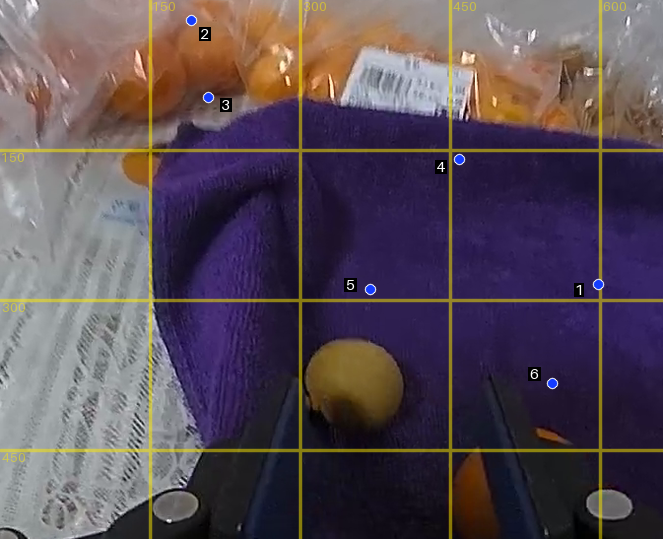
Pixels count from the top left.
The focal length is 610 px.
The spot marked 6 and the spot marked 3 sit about 21cm from each other.
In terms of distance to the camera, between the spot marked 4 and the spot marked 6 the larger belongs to the spot marked 4.
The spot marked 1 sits 22cm from the camera.
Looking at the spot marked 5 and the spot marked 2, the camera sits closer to the spot marked 5.
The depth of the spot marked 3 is 29cm.
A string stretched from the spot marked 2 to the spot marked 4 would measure 16cm.
